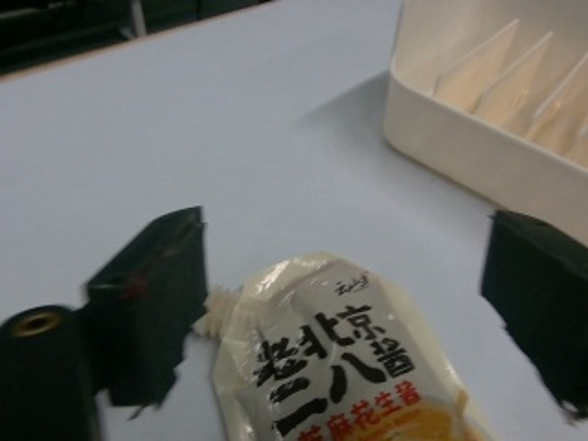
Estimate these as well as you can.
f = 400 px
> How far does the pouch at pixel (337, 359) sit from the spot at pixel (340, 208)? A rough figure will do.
~10 cm
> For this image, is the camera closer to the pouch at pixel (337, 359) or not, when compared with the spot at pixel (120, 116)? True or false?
True
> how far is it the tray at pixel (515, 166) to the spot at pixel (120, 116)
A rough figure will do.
~24 cm
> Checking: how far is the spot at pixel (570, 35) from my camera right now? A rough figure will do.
~26 cm
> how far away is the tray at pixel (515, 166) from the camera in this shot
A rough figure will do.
~20 cm
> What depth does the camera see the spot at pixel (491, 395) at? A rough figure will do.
~16 cm
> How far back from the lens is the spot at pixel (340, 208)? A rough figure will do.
~23 cm
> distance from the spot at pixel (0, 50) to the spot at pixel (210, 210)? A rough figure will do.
~188 cm
